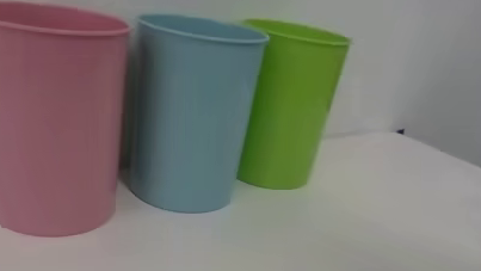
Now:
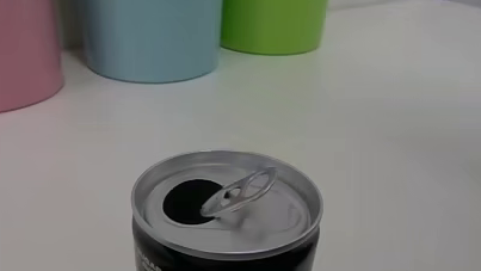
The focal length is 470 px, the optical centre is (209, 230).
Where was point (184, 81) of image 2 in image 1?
[209, 211]
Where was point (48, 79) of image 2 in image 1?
[109, 207]
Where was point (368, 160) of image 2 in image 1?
out of view
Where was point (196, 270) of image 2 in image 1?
out of view
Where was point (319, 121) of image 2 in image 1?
[314, 260]
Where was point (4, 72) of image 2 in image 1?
[82, 206]
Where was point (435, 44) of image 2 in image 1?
[398, 184]
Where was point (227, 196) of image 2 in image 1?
out of view
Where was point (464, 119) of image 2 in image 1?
[418, 265]
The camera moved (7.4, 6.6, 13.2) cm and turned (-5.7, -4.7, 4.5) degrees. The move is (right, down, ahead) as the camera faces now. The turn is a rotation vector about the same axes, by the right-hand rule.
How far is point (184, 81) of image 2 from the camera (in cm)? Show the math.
Same point in image 1: (209, 211)
Lens distortion: small
With the camera's turn undone = (209, 211) rotated by (5.7, 4.7, -4.5) degrees = (244, 162)
Disparity in y = 162 - 81 = 81 px
Pixels from centre = 162 - 230 = -68 px
Depth = (focal length × move down - pixels from centre × move ahead) / disparity = (470 × 6.6 - (-68) × 13.2) / 81 = (3102 - (-897.6)) / 81 = 3999.6 / 81 = 49.4 cm
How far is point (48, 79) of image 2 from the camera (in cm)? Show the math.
Same point in image 1: (109, 207)
Lens distortion: small
With the camera's turn undone = (109, 207) rotated by (5.7, 4.7, -4.5) degrees = (145, 167)
Disparity in x = 145 - 48 = 97 px
Pixels from centre = 145 - 209 = -64 px
Depth = (focal length × move right - pixels from centre × move ahead) / disparity = (470 × 7.4 - (-64) × 13.2) / 97 = (3478 - (-844.8)) / 97 = 4322.8 / 97 = 44.6 cm
